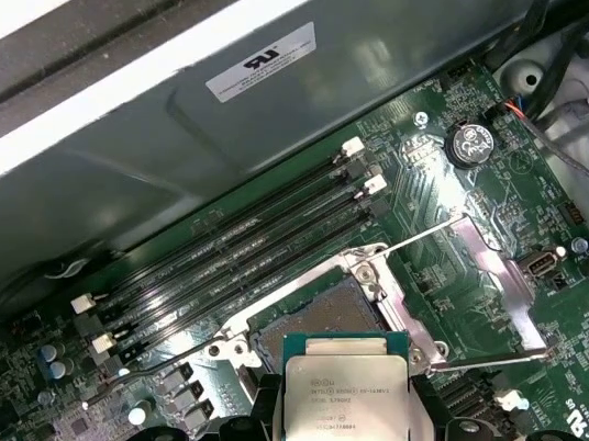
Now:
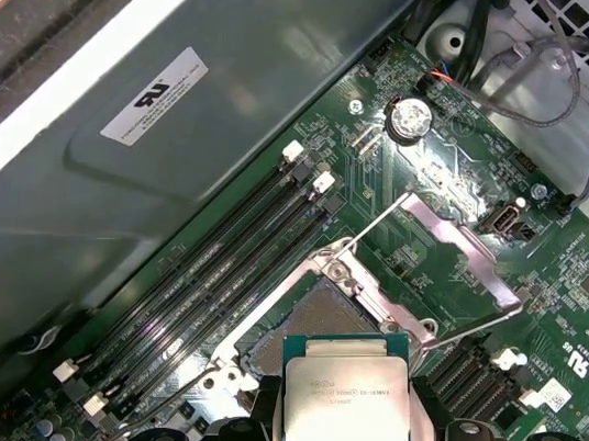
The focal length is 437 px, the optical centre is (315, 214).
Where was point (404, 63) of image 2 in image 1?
[478, 88]
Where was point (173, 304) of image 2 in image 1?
[198, 266]
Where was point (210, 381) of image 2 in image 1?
[216, 349]
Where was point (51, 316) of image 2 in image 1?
[80, 248]
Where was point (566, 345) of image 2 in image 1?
[569, 401]
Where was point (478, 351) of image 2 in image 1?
[484, 385]
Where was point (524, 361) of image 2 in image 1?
[526, 407]
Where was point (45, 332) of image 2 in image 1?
[73, 262]
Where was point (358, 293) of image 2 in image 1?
[380, 300]
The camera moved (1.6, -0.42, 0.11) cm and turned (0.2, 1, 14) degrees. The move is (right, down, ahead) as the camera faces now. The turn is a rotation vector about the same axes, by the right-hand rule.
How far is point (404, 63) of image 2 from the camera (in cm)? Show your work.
In image 1: (478, 88)
Lens distortion: small
Without the rotation = (478, 88) rotated by (-0.2, -1, -14) degrees = (434, 56)
Parallax in x = 434 - 404 = 30 px
Pixels from centre = 434 - 315 = 119 px
Depth = (focal length * move right - pixels from centre * move ahead) / parallax = (437 * 1.6 - 119 * 0.11) / 30 = (699.2 - 13.09) / 30 = 686.11 / 30 = 22.9 cm
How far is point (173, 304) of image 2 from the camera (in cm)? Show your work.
In image 1: (198, 266)
Lens distortion: small
Without the rotation = (198, 266) rotated by (-0.2, -1, -14) degrees = (206, 296)
Parallax in x = 206 - 173 = 33 px
Pixels from centre = 206 - 315 = -109 px
Depth = (focal length * move right - pixels from centre * move ahead) / parallax = (437 * 1.6 - (-109) * 0.11) / 33 = (699.2 - (-11.99)) / 33 = 711.19 / 33 = 21.6 cm
